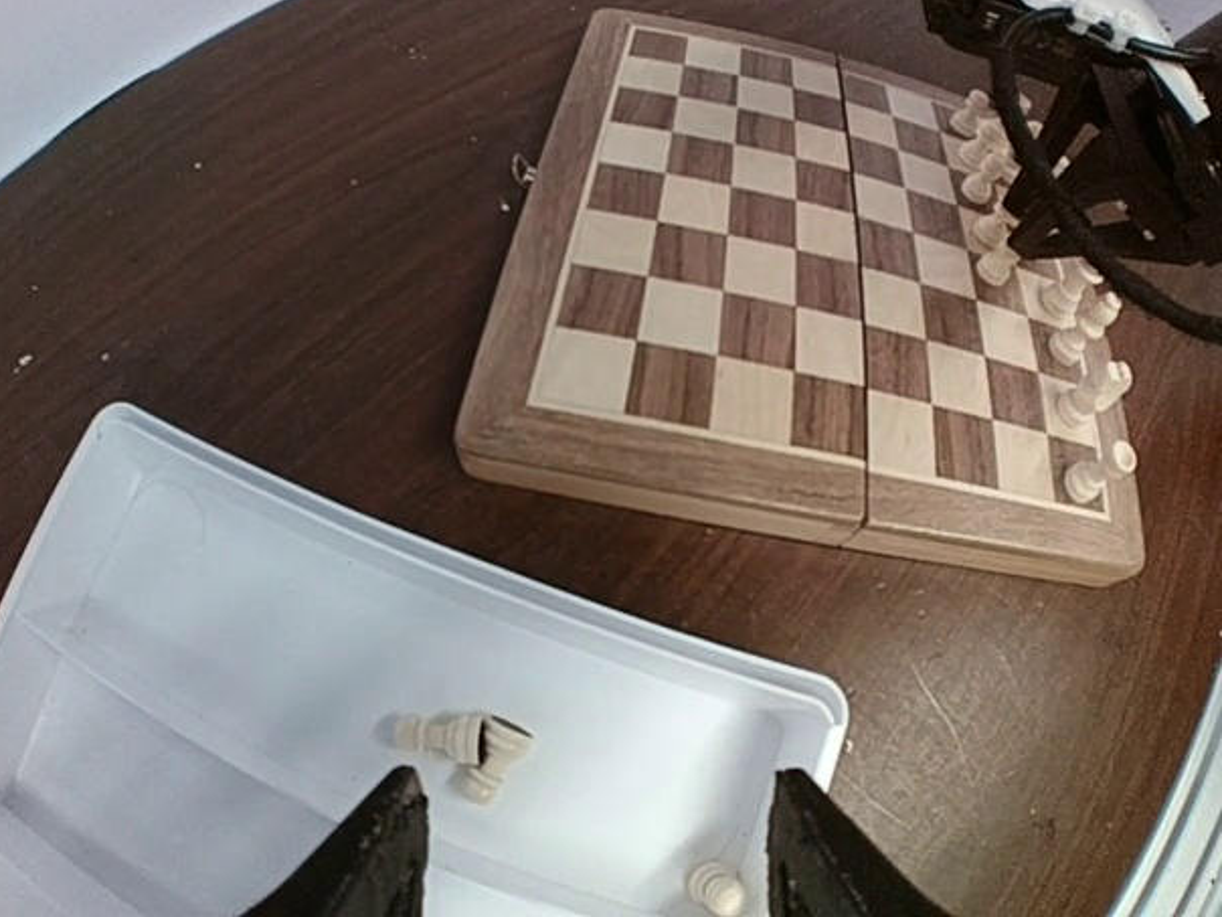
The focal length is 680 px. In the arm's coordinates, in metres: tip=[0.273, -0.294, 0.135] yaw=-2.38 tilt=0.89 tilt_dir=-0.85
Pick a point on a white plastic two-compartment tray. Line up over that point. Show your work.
White plastic two-compartment tray: at (213, 638)
Where the gripper would land: (576, 784)
Gap right in the picture ≈ -0.130 m
Gap up in the picture ≈ 0.039 m
Picture right, in the arm's axes = (cos(yaw), sin(yaw)) = (cos(-2.38), sin(-2.38)) = (-0.724, -0.690)
Picture up, in the arm's axes = (-sin(yaw), cos(yaw)) = (0.690, -0.724)
Move = gap right × picture right + gap up × picture up = -0.130 × (-0.724, -0.690) + 0.039 × (0.690, -0.724) = (0.121, 0.061) m
New position = tip + move = (0.273, -0.294) + (0.121, 0.061) = (0.394, -0.233) m
Length of the move = √(0.121² + 0.061²) = 0.136 m
Lined up to begin with (within 0.02 m)? 0.136 ≥ 0.02, so no
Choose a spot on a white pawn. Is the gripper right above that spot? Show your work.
White pawn: at (717, 887)
Where the gripper would land: (576, 784)
Gap right in the picture ≈ 0.041 m
Gap up in the picture ≈ -0.032 m
Picture right, in the arm's axes = (cos(yaw), sin(yaw)) = (cos(-2.38), sin(-2.38)) = (-0.724, -0.690)
Picture up, in the arm's axes = (-sin(yaw), cos(yaw)) = (0.690, -0.724)
Move = gap right × picture right + gap up × picture up = 0.041 × (-0.724, -0.690) + (-0.032) × (0.690, -0.724) = (-0.052, -0.005) m
New position = tip + move = (0.273, -0.294) + (-0.052, -0.005) = (0.221, -0.299) m
Length of the move = √((-0.052)² + (-0.005)²) = 0.052 m
Lined up (within 0.02 m)? 0.052 ≥ 0.02, so no
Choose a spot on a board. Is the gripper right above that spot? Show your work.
Board: at (747, 330)
Where the gripper would land: (576, 784)
Gap right in the picture ≈ 0.059 m
Gap up in the picture ≈ 0.158 m
Picture right, in the arm's axes = (cos(yaw), sin(yaw)) = (cos(-2.38), sin(-2.38)) = (-0.724, -0.690)
Picture up, in the arm's axes = (-sin(yaw), cos(yaw)) = (0.690, -0.724)
Move = gap right × picture right + gap up × picture up = 0.059 × (-0.724, -0.690) + 0.158 × (0.690, -0.724) = (0.066, -0.155) m
New position = tip + move = (0.273, -0.294) + (0.066, -0.155) = (0.339, -0.449) m
Length of the move = √(0.066² + (-0.155)²) = 0.168 m
Lined up (within 0.02 m)? 0.168 ≥ 0.02, so no
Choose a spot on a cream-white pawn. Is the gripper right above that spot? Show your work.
Cream-white pawn: at (1085, 480)
Where the gripper would land: (576, 784)
Gap right in the picture ≈ 0.199 m
Gap up in the picture ≈ 0.097 m
Picture right, in the arm's axes = (cos(yaw), sin(yaw)) = (cos(-2.38), sin(-2.38)) = (-0.724, -0.690)
Picture up, in the arm's axes = (-sin(yaw), cos(yaw)) = (0.690, -0.724)
Move = gap right × picture right + gap up × picture up = 0.199 × (-0.724, -0.690) + 0.097 × (0.690, -0.724) = (-0.077, -0.208) m
New position = tip + move = (0.273, -0.294) + (-0.077, -0.208) = (0.196, -0.502) m
Length of the move = √((-0.077)² + (-0.208)²) = 0.222 m
Lined up (within 0.02 m)? 0.222 ≥ 0.02, so no
